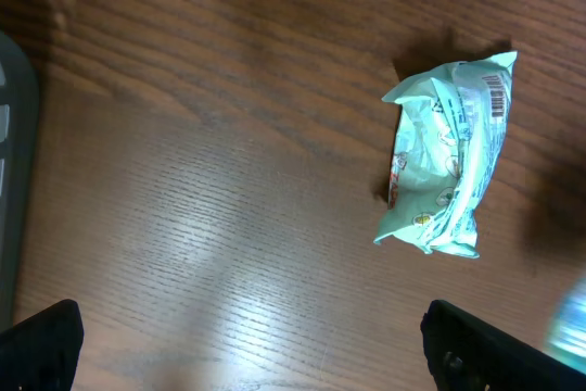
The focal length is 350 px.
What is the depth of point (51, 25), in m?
0.221
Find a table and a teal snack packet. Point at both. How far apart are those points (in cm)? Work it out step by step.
Table: at (204, 217), depth ≈ 25.4 cm
Teal snack packet: at (440, 152), depth ≈ 19.6 cm
Difference in the image plane ≈ 14.5 cm
Depth difference = 25.4 - 19.6 = 5.8 cm
Straight-line distance = sqrt(difference in the image plane^2 + depth difference^2) = sqrt(14.5^2 + 5.8^2) = 15.6 cm
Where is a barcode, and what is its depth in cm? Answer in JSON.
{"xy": [496, 96], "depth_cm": 19.0}
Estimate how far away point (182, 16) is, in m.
0.215
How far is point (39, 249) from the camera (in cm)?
27.1
